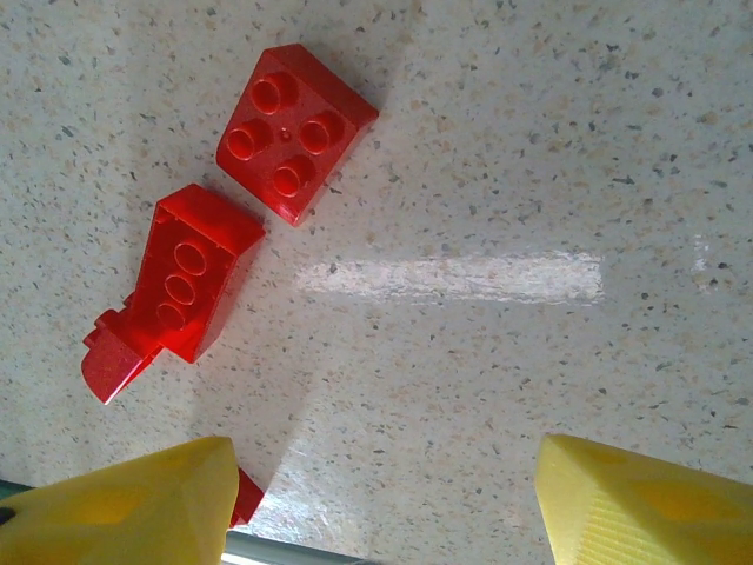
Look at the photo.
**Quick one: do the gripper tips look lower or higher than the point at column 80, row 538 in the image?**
The gripper tips are higher in the image.

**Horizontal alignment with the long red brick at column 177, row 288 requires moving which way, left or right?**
Left.

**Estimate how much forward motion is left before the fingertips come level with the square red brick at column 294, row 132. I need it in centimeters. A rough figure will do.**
~6 centimeters.

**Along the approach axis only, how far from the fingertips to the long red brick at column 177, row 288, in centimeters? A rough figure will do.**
~8 centimeters.

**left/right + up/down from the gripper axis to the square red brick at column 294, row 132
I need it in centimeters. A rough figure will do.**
Shift 2 centimeters left and 5 centimeters up.

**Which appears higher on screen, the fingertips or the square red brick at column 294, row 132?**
In the image, the square red brick at column 294, row 132 appears higher than the fingertips.

